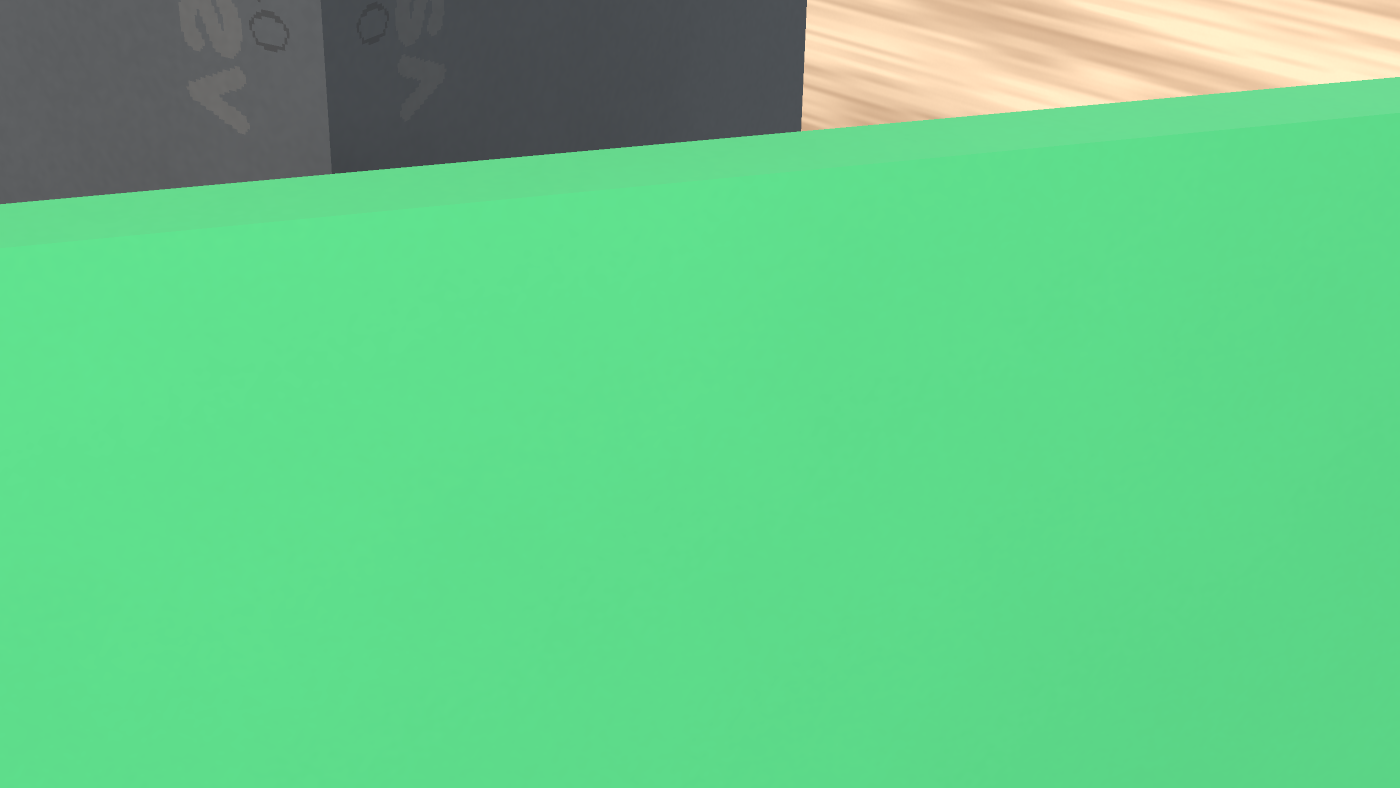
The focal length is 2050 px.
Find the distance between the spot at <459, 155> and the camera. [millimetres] roughly 150 millimeters
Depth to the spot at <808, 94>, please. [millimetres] roughly 731 millimeters
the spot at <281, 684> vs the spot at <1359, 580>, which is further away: the spot at <1359, 580>
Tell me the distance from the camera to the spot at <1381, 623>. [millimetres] roughly 167 millimeters
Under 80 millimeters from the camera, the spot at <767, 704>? no
